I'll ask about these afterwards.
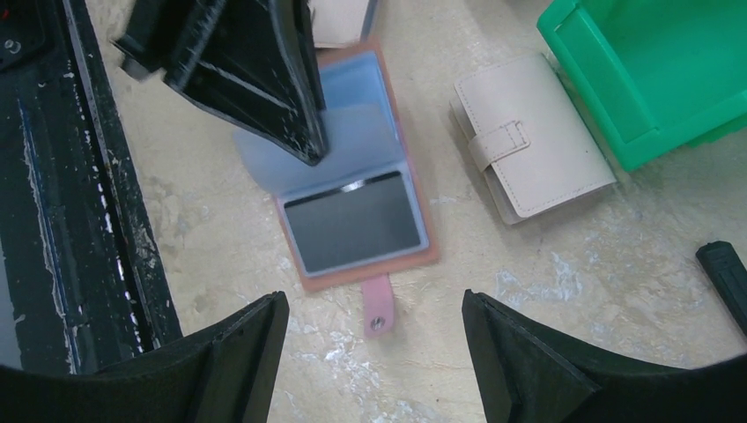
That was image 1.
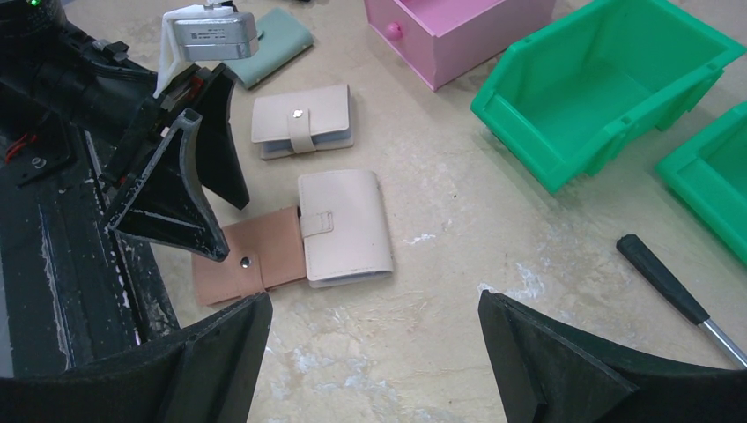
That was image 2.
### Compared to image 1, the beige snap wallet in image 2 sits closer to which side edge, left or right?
left

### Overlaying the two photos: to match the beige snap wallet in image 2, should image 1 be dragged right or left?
left

